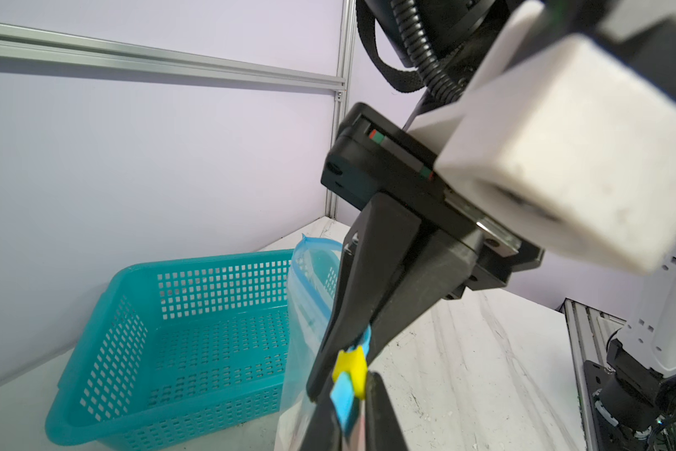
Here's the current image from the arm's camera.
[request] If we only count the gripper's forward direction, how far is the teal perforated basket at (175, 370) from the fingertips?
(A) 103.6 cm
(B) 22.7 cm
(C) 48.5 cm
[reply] B
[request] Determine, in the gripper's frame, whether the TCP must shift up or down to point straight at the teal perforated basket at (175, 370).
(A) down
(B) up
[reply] A
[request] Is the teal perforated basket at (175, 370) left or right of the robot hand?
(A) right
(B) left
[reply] B
